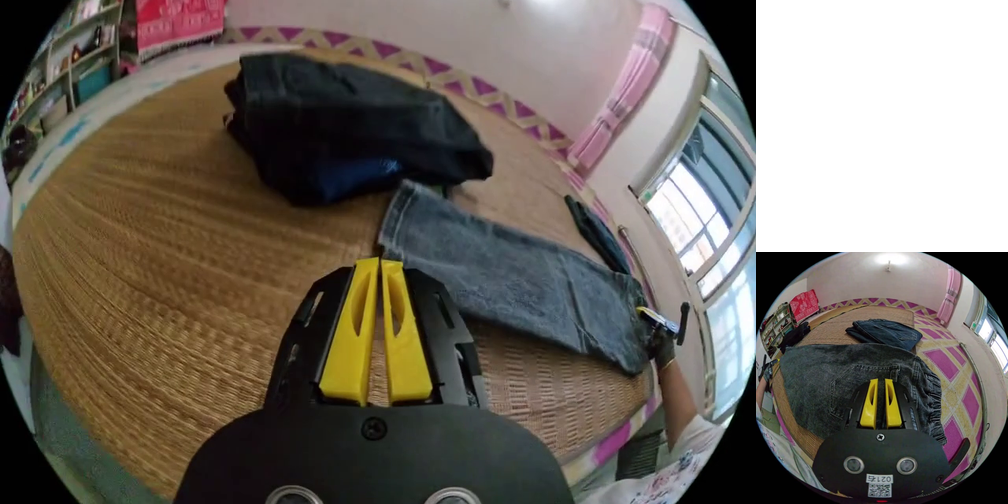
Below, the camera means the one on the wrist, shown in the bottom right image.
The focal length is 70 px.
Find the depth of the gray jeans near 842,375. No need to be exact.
22 centimeters
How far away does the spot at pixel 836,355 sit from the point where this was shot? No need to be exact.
26 centimeters
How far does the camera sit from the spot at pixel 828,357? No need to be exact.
26 centimeters
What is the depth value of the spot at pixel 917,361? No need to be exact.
21 centimeters
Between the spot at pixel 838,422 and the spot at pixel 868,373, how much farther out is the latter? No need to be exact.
7 centimeters
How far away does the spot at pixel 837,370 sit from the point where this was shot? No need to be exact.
23 centimeters
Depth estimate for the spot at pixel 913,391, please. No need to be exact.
18 centimeters
